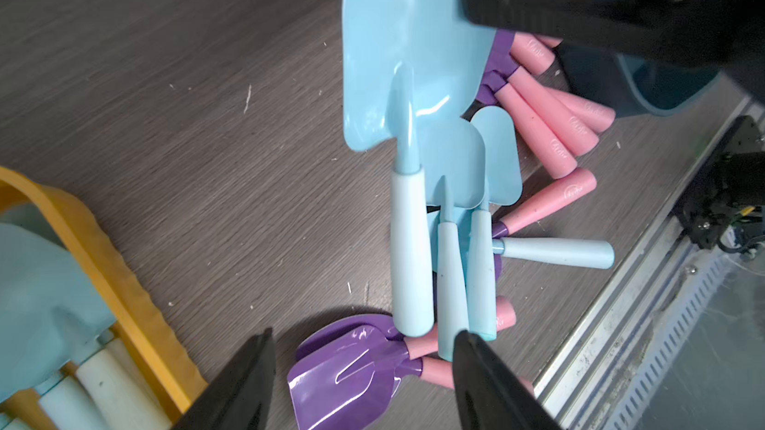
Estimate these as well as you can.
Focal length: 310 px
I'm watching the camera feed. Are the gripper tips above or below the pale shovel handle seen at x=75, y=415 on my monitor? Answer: above
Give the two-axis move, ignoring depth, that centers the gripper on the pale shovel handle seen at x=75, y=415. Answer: 17.5 cm to the left, then 12.1 cm down
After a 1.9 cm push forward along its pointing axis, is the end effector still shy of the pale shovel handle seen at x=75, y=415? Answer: yep
